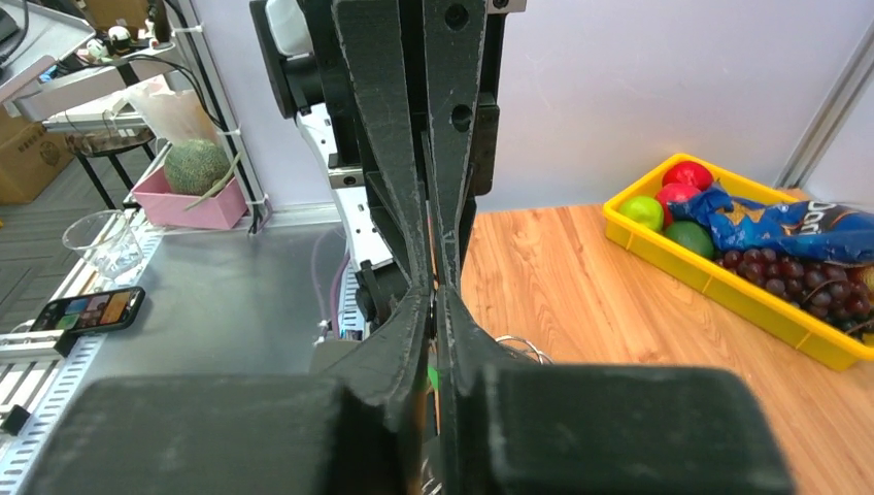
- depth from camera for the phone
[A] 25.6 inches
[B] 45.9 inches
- [A] 25.6 inches
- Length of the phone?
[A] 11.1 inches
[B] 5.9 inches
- [B] 5.9 inches
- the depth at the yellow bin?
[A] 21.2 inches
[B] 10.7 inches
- [A] 21.2 inches
